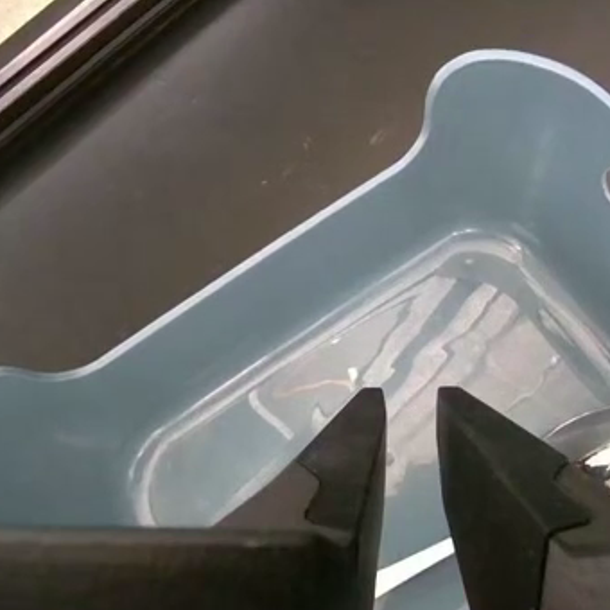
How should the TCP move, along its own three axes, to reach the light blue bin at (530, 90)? 3.7 cm to the right; 5.8 cm up; 7.0 cm forward
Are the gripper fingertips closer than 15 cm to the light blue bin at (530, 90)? yes
